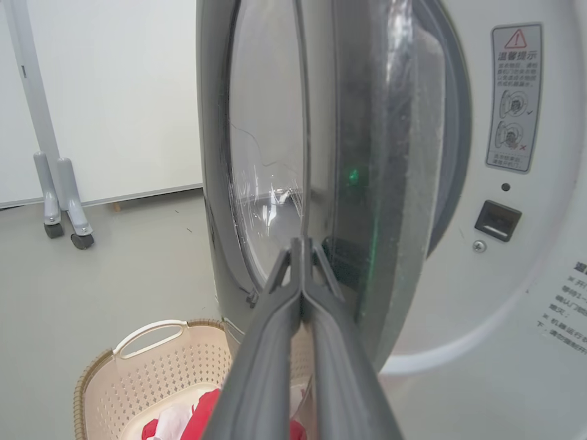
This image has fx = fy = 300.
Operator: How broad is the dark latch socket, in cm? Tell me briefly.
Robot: I'd say 1.8 cm.
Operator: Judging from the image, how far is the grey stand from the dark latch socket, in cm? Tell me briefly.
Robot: Close to 114.8 cm.
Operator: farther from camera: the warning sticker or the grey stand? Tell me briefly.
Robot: I'd go with the grey stand.
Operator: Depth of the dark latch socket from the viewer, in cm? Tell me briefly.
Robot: The dark latch socket sits about 15.1 cm away.
